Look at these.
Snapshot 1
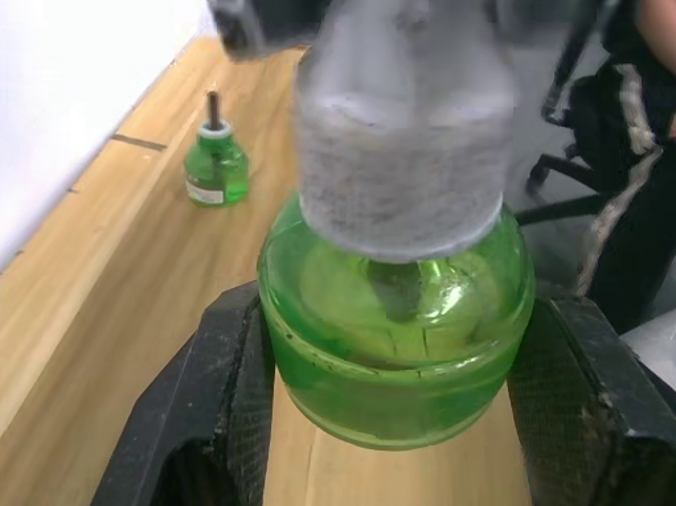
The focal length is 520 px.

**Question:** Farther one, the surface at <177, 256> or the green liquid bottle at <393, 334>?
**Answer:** The surface at <177, 256>

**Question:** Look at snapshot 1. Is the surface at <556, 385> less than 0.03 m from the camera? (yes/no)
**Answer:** No

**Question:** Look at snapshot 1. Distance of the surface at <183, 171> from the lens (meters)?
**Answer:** 0.39 m

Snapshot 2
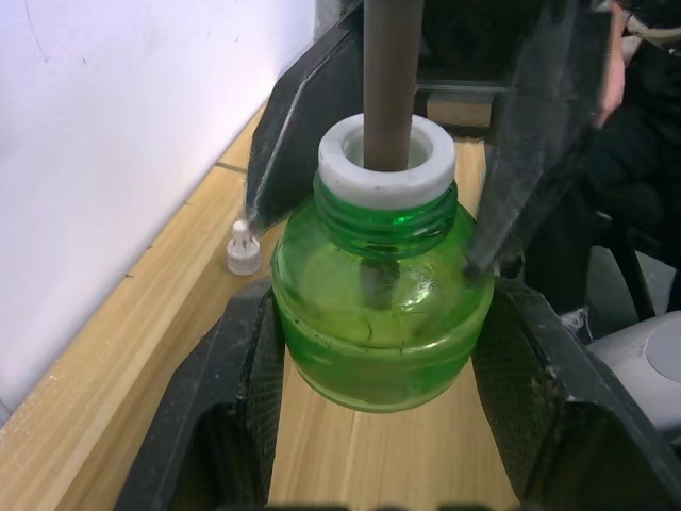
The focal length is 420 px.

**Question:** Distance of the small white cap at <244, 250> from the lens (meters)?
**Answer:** 0.32 m

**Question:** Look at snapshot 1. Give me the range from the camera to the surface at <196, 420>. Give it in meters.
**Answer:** 0.06 m

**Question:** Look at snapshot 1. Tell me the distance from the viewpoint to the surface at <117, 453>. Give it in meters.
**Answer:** 0.06 m

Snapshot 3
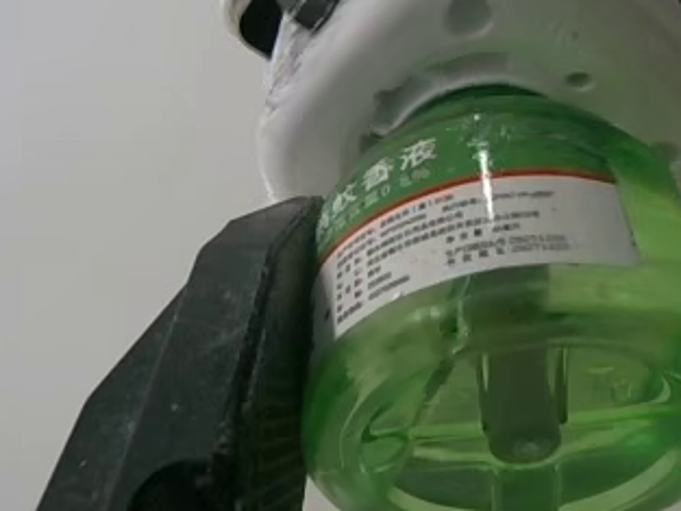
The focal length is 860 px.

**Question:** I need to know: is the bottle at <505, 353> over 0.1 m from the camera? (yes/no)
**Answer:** No

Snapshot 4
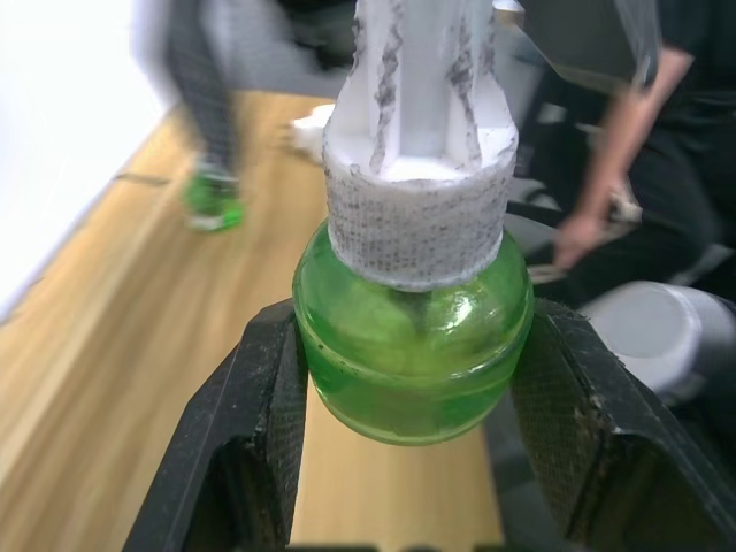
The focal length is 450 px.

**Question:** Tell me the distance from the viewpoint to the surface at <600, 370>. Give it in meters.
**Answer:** 0.06 m

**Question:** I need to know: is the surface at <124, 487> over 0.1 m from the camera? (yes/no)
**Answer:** Yes

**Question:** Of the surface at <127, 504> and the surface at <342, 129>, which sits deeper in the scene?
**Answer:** The surface at <127, 504>

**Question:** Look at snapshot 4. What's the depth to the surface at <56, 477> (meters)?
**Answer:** 0.21 m

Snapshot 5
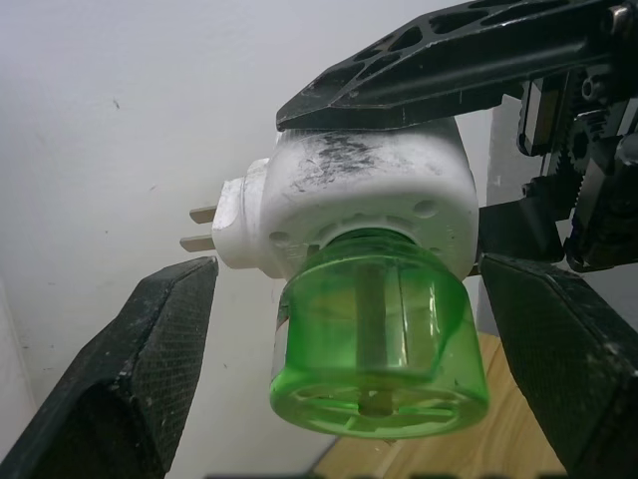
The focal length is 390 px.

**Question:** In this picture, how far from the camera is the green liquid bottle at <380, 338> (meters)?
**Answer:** 0.07 m

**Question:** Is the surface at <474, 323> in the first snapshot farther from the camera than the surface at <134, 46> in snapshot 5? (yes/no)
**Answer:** No

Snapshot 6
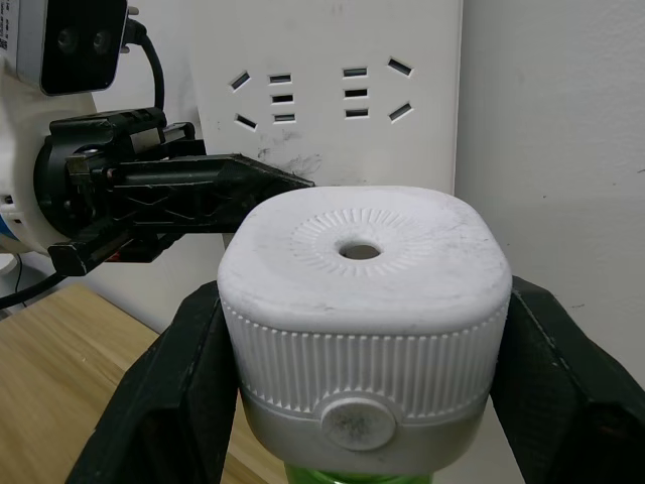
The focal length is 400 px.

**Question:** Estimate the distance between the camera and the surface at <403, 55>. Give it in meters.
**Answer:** 0.12 m

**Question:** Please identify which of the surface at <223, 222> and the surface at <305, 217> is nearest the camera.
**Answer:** The surface at <305, 217>

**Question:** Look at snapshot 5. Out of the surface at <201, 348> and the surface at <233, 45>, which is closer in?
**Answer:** The surface at <201, 348>

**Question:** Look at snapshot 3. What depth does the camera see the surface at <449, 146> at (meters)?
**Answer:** 0.08 m

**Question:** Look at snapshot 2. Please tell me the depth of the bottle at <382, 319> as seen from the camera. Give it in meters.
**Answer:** 0.07 m

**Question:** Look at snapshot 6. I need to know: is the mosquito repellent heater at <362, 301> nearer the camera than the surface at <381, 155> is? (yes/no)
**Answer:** Yes

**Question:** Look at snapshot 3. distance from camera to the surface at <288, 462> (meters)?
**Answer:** 0.07 m

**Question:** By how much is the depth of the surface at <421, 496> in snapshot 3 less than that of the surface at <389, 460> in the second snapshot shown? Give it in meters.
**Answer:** 0.14 m

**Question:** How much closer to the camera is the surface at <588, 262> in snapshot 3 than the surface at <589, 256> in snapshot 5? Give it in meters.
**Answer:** 0.04 m

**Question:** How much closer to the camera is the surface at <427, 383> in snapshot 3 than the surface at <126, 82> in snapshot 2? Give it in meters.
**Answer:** 0.22 m

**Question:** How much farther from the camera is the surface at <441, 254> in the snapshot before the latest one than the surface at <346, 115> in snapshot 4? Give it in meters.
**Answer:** 0.04 m

